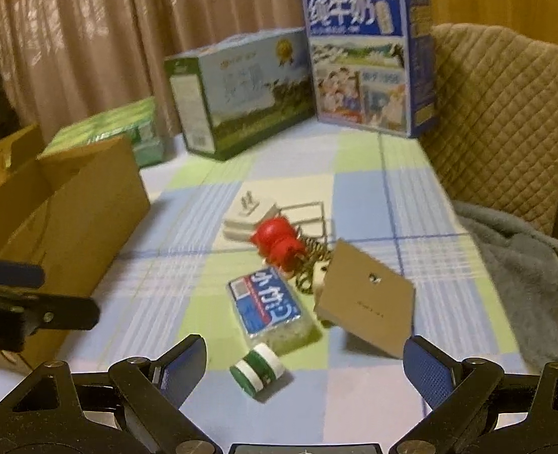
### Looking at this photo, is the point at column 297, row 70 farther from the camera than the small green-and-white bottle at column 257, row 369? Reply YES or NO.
YES.

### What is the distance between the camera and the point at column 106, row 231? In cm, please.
About 46.9 cm.

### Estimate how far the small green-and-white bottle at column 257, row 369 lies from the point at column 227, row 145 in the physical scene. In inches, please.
About 19.0 in.

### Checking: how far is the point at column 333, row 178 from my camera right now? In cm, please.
About 56.4 cm.

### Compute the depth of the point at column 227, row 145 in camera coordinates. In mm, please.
About 676 mm.

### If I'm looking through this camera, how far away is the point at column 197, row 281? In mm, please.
About 417 mm.

